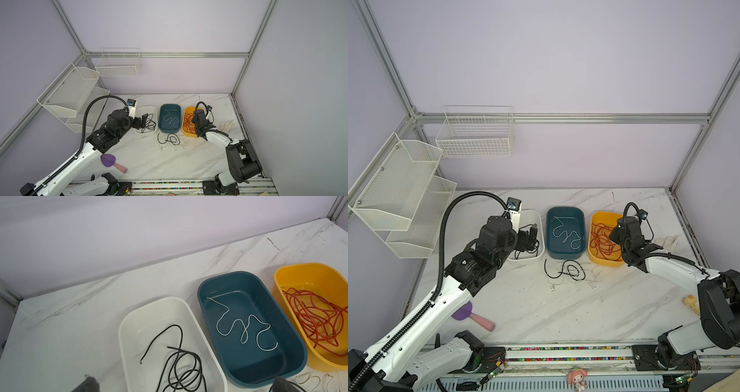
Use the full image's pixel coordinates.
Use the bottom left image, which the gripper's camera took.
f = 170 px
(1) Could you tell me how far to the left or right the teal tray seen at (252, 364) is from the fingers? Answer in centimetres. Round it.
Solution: 14 cm to the right or so.
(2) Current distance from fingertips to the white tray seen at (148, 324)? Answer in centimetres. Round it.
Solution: Approximately 36 cm.
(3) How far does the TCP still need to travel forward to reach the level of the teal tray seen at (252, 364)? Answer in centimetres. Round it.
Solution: Still 20 cm.
